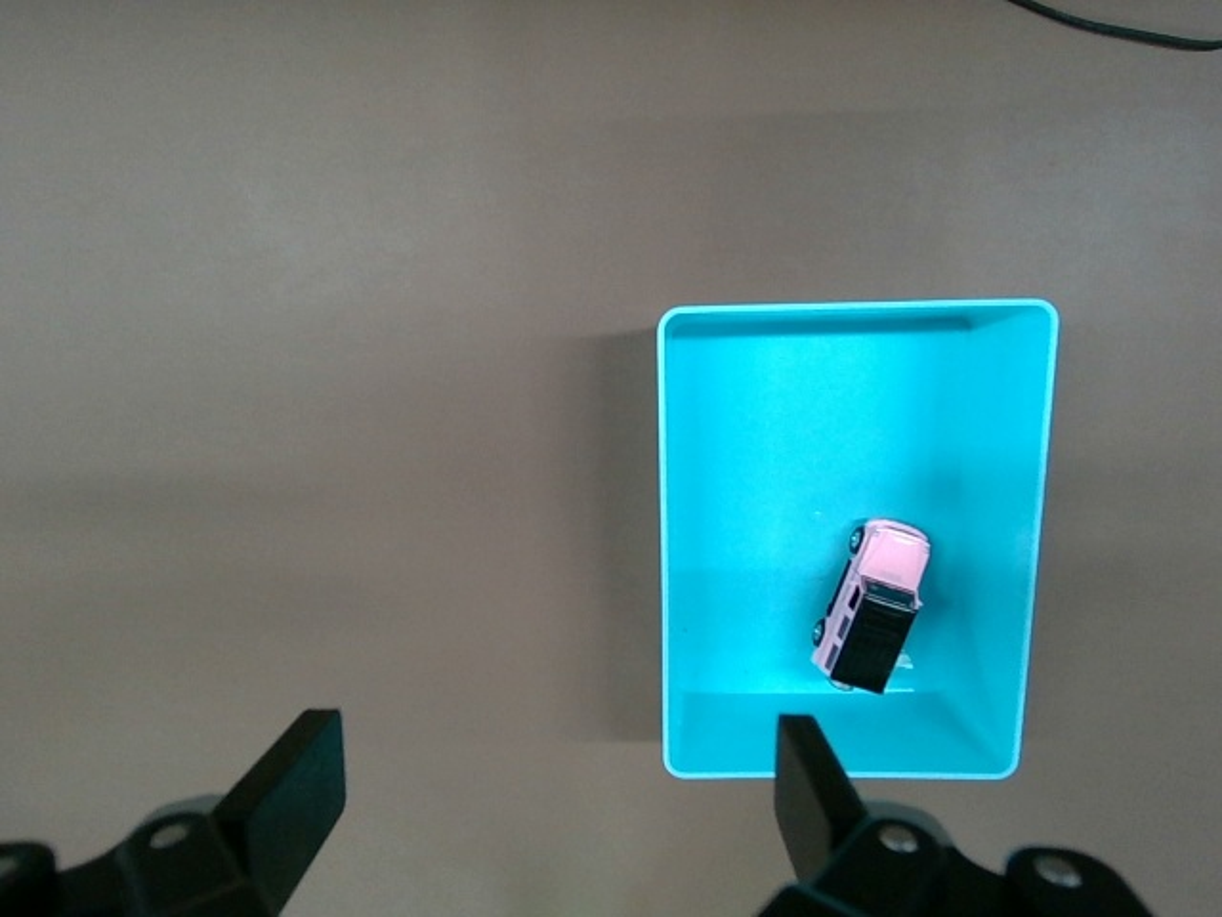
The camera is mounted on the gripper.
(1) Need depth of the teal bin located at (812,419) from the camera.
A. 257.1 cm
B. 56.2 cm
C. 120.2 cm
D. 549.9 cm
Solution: B
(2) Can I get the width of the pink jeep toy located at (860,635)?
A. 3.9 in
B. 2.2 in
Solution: B
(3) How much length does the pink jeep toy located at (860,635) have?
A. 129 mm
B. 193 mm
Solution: A
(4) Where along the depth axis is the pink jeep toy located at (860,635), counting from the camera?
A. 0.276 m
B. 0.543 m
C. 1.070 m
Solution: B
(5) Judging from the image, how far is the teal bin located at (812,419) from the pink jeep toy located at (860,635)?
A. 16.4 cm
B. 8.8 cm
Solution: A
